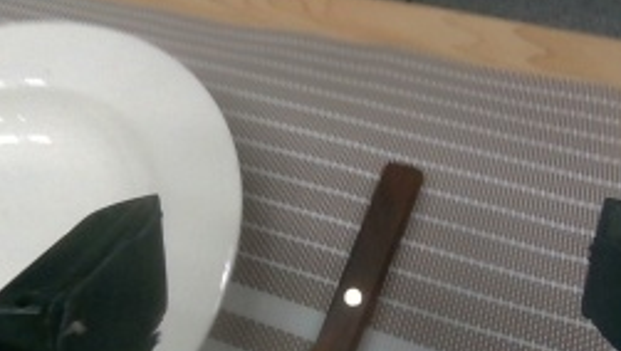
the spot at pixel (374, 203) camera range ... 209 mm
camera range to the spot at pixel (545, 275) ... 194 mm
the spot at pixel (263, 297) depth from viewpoint ... 200 mm
the spot at pixel (619, 268) distance from the spot at pixel (545, 275) ... 117 mm
additional distance the spot at pixel (30, 95) beyond the spot at pixel (362, 233) ... 35 mm
closer one (the spot at pixel (132, 53), the spot at pixel (619, 268)) ... The spot at pixel (619, 268)
